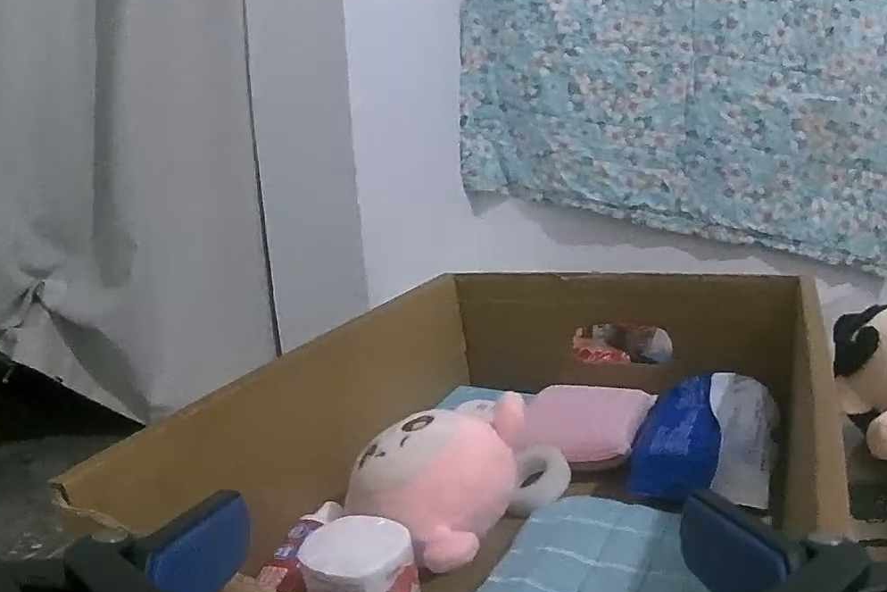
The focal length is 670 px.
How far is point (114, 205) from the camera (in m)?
1.376
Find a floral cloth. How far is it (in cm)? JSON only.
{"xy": [701, 37], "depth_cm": 149.2}
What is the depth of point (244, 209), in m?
1.683
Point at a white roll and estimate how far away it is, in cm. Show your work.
Pixel: (362, 563)
Edge pixels: (304, 582), (415, 564)
Size in the image = √((415 − 304)² + (582 − 564)²) = 112 px
Real size ≈ 4.5 cm
Distance from the camera = focal length × real size ÷ size in the image = 670 × 4.5 ÷ 112 = 26.9 cm
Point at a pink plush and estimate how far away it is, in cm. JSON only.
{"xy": [434, 474], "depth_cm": 30.9}
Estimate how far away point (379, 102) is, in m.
1.615
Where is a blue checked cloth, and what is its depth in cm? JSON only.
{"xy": [603, 572], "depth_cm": 29.9}
